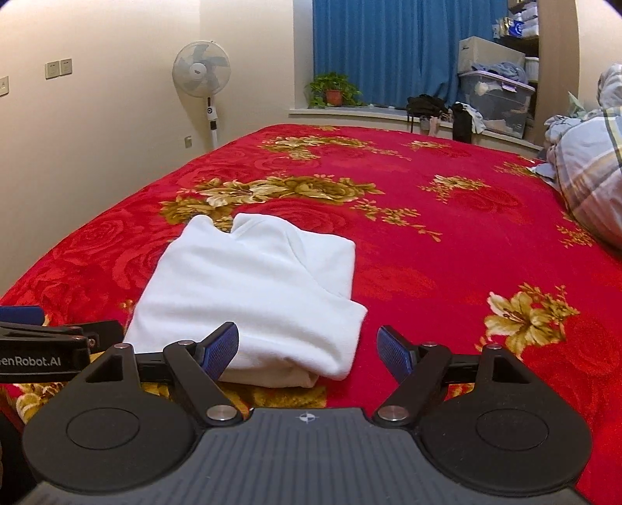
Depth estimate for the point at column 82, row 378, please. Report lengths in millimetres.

58 mm

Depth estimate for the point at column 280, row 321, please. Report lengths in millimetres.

268 mm

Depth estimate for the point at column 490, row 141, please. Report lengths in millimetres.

1705 mm

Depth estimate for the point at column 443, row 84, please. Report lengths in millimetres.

2070 mm

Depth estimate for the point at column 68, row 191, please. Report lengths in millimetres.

1112 mm

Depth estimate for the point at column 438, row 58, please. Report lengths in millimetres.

1938 mm

